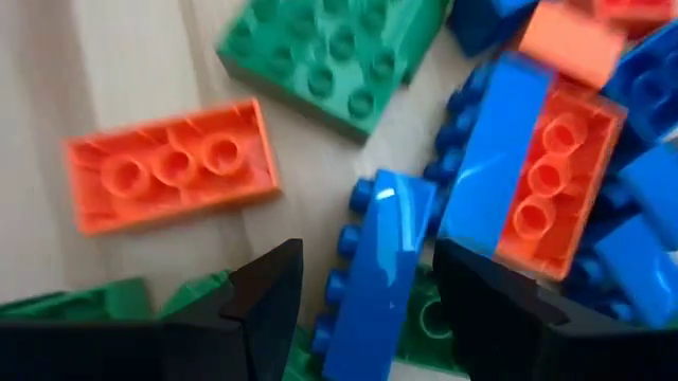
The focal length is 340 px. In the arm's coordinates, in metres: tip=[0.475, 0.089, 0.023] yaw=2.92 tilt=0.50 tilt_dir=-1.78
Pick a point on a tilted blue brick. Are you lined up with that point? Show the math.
Tilted blue brick: pixel (377, 265)
Going straight down, the gripper lands at: (373, 249)
Offset right in the picture ≈ 0.000 m
Offset up in the picture ≈ -0.004 m
Picture right, in the arm's axes = (cos(yaw), sin(yaw)) = (cos(2.92), sin(2.92)) = (-0.976, 0.220)
Picture up, in the arm's axes = (-sin(yaw), cos(yaw)) = (-0.220, -0.976)
Move = offset right · picture right + offset up · picture up = 0.000 · (-0.976, 0.220) + (-0.004) · (-0.220, -0.976) = (0.001, 0.004) m
Goal = tip + move = (0.475, 0.089) + (0.001, 0.004) = (0.476, 0.093) m
Distance to move = √(0.001² + 0.004²) = 0.004 m
Lined up (within 0.02 m)? 0.004 < 0.02, so yes
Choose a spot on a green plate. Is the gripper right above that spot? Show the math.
Green plate: pixel (328, 47)
Going straight down, the gripper lands at: (373, 249)
Offset right in the picture ≈ -0.015 m
Offset up in the picture ≈ 0.072 m
Picture right, in the arm's axes = (cos(yaw), sin(yaw)) = (cos(2.92), sin(2.92)) = (-0.976, 0.220)
Picture up, in the arm's axes = (-sin(yaw), cos(yaw)) = (-0.220, -0.976)
Move = offset right · picture right + offset up · picture up = -0.015 · (-0.976, 0.220) + 0.072 · (-0.220, -0.976) = (-0.001, -0.074) m
Goal = tip + move = (0.475, 0.089) + (-0.001, -0.074) = (0.474, 0.015) m
Distance to move = √((-0.001)² + (-0.074)²) = 0.074 m
Lined up (within 0.02 m)? 0.074 ≥ 0.02, so no
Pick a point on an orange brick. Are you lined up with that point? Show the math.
Orange brick: pixel (170, 165)
Going straight down, the gripper lands at: (373, 249)
Offset right in the picture ≈ -0.068 m
Offset up in the picture ≈ 0.028 m
Picture right, in the arm's axes = (cos(yaw), sin(yaw)) = (cos(2.92), sin(2.92)) = (-0.976, 0.220)
Picture up, in the arm's axes = (-sin(yaw), cos(yaw)) = (-0.220, -0.976)
Move = offset right · picture right + offset up · picture up = -0.068 · (-0.976, 0.220) + 0.028 · (-0.220, -0.976) = (0.060, -0.042) m
Goal = tip + move = (0.475, 0.089) + (0.060, -0.042) = (0.535, 0.047) m
Distance to move = √(0.060² + (-0.042)²) = 0.073 m
Lined up (within 0.02 m)? 0.073 ≥ 0.02, so no
